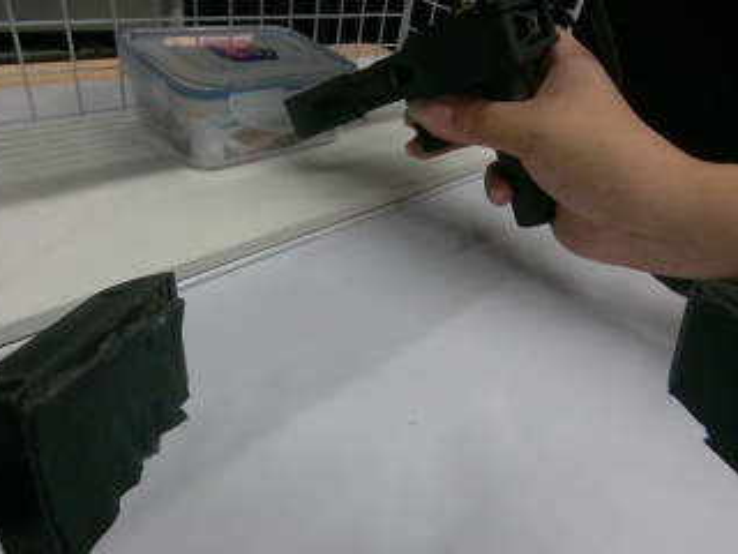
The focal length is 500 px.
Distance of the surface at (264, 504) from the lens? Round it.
About 16 cm.
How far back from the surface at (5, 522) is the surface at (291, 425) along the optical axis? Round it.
Looks like 13 cm.
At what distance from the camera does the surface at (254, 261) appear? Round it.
Maybe 26 cm.
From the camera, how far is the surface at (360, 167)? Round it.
Estimated at 33 cm.
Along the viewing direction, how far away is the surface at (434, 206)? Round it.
The camera is 33 cm from the surface at (434, 206).
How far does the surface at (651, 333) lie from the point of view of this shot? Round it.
27 cm, roughly.
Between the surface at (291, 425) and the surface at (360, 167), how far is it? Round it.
19 cm or so.
